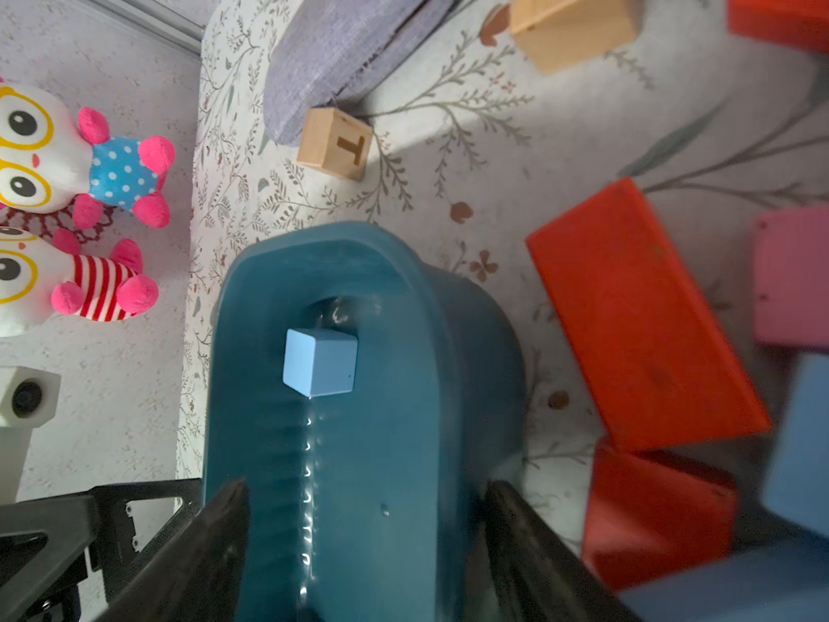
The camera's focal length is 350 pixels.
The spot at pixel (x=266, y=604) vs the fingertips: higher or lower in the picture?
The spot at pixel (x=266, y=604) is lower in the picture.
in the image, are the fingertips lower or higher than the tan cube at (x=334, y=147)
The fingertips are lower in the image.
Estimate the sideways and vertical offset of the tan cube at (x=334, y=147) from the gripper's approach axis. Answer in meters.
You'd move 0.020 meters left and 0.074 meters up.
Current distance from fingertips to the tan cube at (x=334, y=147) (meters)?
0.166 meters away.
